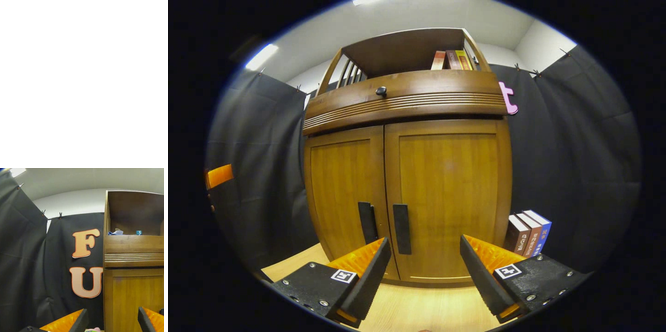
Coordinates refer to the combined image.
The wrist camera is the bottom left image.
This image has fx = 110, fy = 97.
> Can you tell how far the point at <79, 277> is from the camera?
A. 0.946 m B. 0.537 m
A
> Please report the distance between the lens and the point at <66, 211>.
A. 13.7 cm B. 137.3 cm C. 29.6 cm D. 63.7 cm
B
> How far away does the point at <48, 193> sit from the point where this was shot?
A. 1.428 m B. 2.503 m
B
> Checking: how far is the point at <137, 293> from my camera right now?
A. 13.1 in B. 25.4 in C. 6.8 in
A
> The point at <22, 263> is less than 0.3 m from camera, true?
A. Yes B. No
B
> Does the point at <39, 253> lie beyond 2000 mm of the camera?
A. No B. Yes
A
